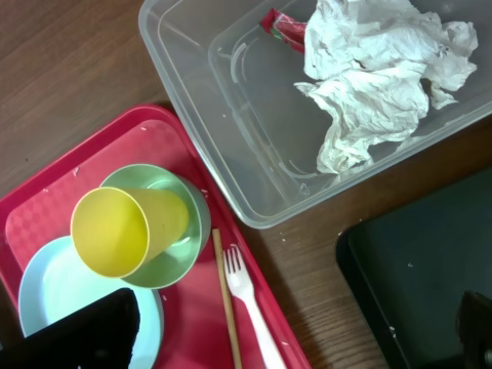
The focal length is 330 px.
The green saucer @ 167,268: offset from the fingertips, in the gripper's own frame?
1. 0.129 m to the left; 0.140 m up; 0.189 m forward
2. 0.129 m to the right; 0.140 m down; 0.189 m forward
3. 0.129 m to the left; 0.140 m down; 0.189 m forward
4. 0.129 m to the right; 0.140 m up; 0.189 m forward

3

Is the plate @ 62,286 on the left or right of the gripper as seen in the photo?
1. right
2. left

2

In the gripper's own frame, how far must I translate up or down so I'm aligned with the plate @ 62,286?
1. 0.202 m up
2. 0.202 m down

2

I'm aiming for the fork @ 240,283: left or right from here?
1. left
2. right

1

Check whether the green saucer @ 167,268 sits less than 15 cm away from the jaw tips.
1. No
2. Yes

1

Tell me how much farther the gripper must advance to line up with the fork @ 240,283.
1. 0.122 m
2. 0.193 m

2

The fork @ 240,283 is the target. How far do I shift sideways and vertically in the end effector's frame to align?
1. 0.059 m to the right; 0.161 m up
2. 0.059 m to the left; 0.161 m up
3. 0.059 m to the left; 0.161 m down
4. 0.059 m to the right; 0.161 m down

3

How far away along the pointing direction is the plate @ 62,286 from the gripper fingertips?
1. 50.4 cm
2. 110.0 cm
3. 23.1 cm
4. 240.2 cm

3

